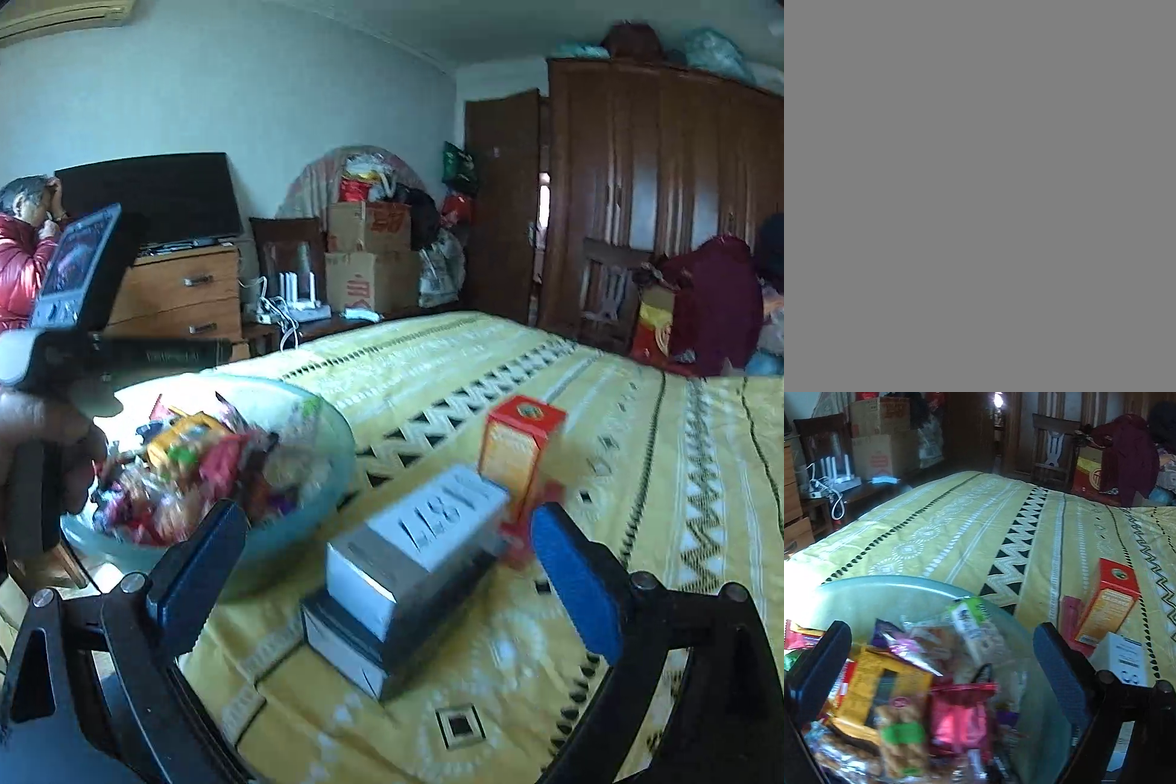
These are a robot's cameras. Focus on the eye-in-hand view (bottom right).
the spot at (953, 620) distance from the spot at (1109, 405) (metres) = 2.138
the spot at (1109, 405) z distance from camera (metres) = 1.338
farther from viewpoint the bed seen at (1040, 533) vs the pale green bowl seen at (879, 592) = bed
the spot at (859, 471) to the spot at (953, 620) depth separation (metres) = 1.082
